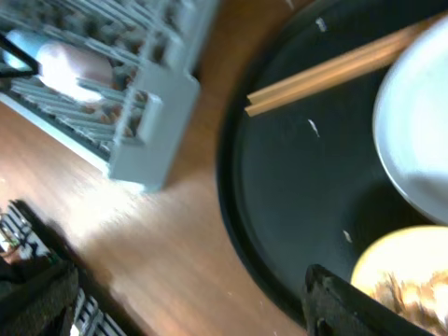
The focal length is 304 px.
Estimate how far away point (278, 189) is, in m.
0.342
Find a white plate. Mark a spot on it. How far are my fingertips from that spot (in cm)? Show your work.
Where the fingertips would meet: at (187, 278), depth ≈ 9.5 cm
White plate: at (443, 123), depth ≈ 26.1 cm
Forward = object depth − fingertip depth = 26.1 − 9.5 = 16.6 cm
Right of the fingertips ≈ 22.2 cm
Down from the fingertips ≈ -7.3 cm
Straight-line distance = √(forward² + right² + down²) = √(16.6² + 22.2² + (-7.3)²) = 28.7 cm
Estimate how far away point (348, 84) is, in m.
0.304
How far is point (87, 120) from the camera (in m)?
0.510
